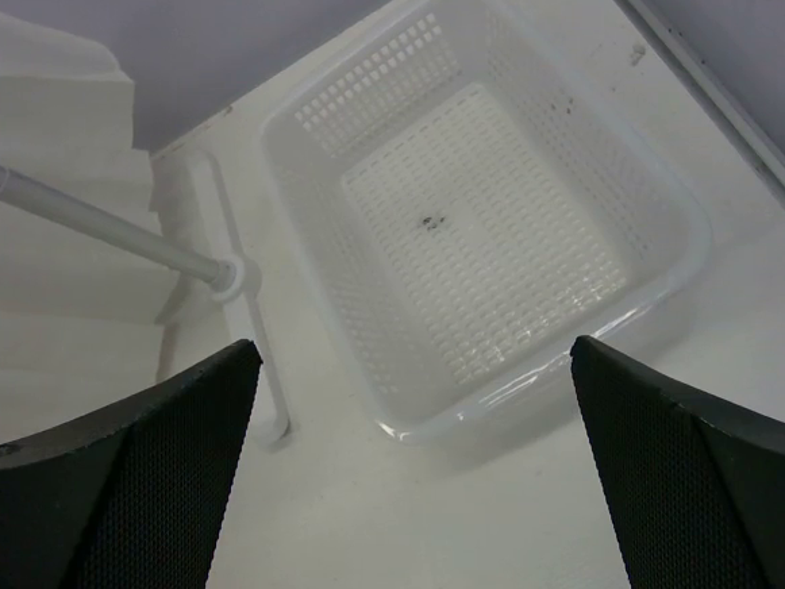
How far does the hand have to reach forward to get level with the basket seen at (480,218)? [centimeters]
27.9 cm
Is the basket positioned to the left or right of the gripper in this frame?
Right
